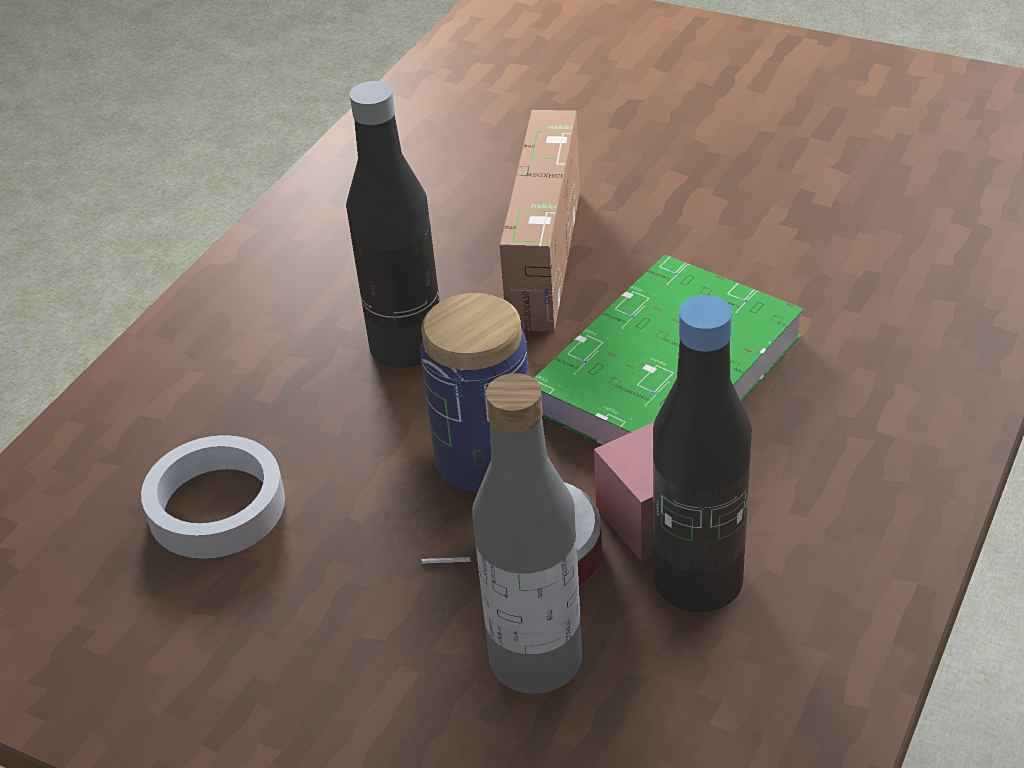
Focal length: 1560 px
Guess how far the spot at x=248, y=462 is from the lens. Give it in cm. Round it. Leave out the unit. 113
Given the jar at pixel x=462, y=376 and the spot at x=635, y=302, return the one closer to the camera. jar at pixel x=462, y=376
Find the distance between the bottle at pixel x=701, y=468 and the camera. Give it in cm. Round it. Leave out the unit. 93
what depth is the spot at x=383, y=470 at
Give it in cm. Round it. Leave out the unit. 114
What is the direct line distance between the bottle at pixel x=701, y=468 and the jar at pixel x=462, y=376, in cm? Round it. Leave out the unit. 19
